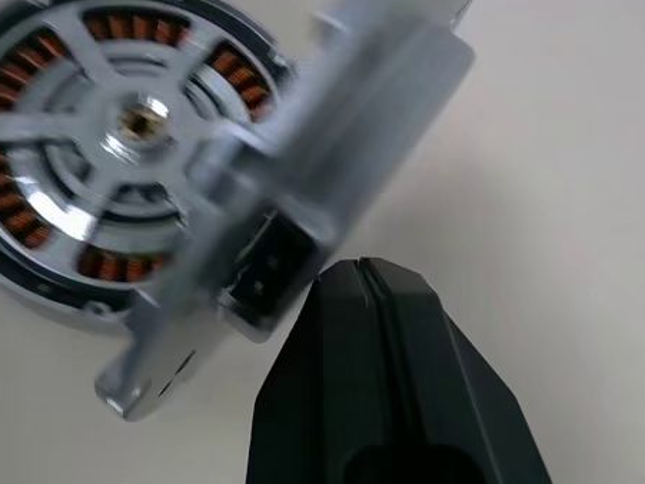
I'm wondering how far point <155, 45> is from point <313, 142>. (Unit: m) 0.092
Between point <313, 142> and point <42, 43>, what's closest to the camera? point <313, 142>
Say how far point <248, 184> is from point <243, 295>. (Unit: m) 0.017
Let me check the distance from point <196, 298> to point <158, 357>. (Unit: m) 0.013
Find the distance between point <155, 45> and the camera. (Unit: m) 0.150
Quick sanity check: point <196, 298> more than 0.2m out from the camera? no
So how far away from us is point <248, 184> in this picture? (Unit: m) 0.079
